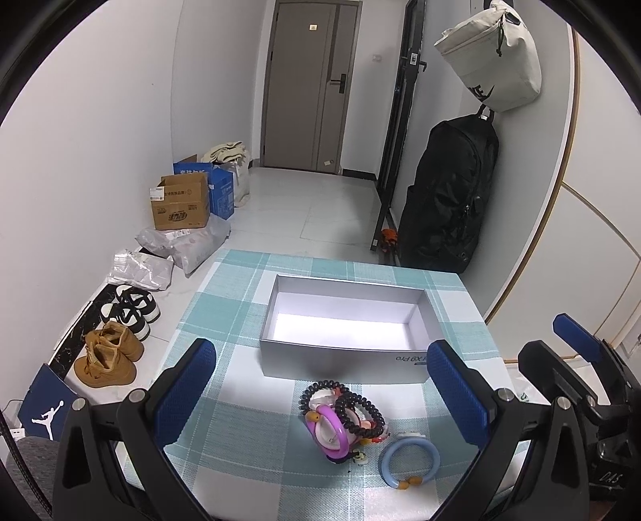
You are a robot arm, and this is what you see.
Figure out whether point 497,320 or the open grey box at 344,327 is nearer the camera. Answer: open grey box at 344,327
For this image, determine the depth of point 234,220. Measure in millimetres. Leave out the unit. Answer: 1365
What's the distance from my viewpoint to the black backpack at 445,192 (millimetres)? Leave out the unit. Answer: 467
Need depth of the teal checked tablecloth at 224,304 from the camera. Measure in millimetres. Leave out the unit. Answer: 302
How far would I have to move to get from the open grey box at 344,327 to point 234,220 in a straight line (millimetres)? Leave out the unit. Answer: 1251
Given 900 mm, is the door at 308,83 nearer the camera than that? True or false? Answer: False
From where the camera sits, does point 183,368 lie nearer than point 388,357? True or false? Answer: True
